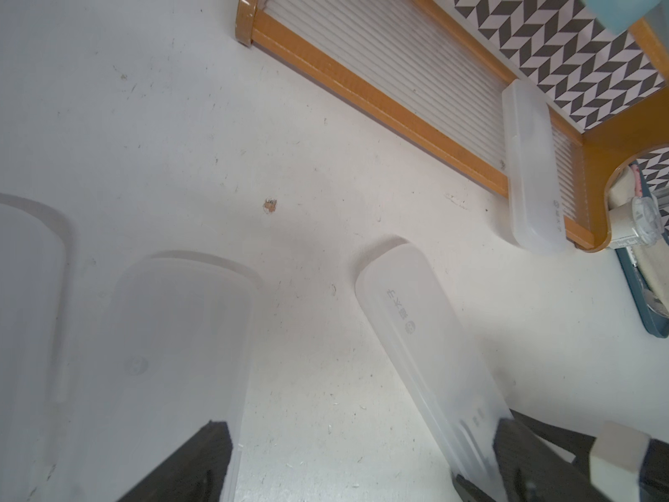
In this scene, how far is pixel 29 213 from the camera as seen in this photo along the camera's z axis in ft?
0.525

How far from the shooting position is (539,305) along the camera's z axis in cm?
33.5

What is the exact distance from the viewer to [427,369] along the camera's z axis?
23.6 cm

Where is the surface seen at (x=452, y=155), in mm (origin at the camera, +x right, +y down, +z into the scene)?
(124, -92, 293)

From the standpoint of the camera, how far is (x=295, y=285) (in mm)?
212

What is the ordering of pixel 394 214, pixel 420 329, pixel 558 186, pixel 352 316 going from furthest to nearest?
pixel 558 186 > pixel 394 214 > pixel 420 329 > pixel 352 316

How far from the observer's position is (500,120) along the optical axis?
370mm

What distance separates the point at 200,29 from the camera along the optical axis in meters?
0.232

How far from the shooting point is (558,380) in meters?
0.316

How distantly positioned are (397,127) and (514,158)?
0.163m

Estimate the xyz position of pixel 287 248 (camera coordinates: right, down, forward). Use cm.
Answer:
(-3.5, 0.0, 21.7)

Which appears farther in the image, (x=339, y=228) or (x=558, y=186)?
(x=558, y=186)

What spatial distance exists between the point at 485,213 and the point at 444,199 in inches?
2.64

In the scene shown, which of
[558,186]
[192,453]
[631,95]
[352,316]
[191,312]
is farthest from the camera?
[631,95]

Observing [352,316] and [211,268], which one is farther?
[352,316]

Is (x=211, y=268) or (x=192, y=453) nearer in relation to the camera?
(x=192, y=453)

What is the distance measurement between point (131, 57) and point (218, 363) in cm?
20.2

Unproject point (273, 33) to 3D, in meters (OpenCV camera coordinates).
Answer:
(-0.047, -0.158, 0.231)

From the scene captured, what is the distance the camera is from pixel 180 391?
6.50 inches

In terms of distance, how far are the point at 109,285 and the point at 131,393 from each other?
0.058 meters

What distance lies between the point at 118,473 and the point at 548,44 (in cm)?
69.5

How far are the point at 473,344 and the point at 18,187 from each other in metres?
0.348

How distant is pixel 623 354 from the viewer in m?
0.396
